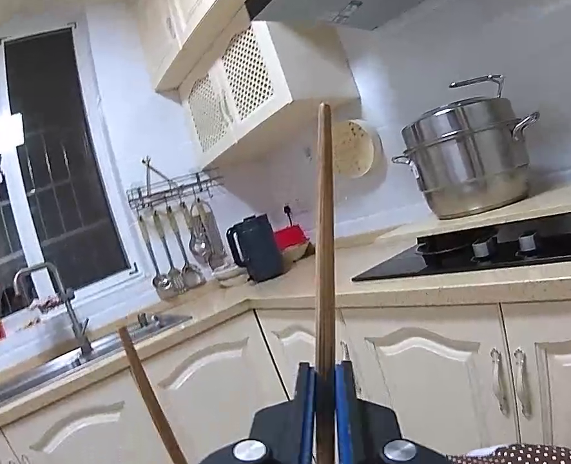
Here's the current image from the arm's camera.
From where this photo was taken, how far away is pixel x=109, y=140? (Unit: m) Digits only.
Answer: 1.61
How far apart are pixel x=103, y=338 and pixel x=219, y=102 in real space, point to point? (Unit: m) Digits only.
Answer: 1.03
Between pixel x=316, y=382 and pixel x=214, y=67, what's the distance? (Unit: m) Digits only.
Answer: 1.58
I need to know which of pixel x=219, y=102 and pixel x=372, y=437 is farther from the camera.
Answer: pixel x=219, y=102
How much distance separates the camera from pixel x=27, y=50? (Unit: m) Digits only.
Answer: 1.49
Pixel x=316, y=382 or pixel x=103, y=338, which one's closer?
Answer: pixel x=316, y=382
